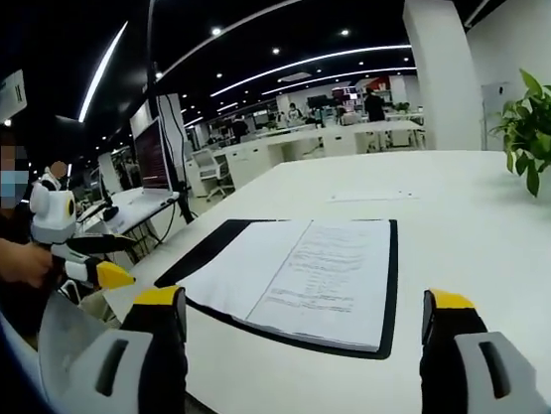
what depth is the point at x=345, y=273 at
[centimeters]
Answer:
The point at x=345, y=273 sits about 30.3 centimeters away.
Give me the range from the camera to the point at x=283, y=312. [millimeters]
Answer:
It's roughly 267 millimeters from the lens.
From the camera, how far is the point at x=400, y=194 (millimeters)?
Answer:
It's about 513 millimeters away.
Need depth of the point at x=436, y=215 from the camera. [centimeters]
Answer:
About 36.8 centimeters from the camera.
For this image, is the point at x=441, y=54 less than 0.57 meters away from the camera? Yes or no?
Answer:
no
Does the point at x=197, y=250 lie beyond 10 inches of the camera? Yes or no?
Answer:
yes
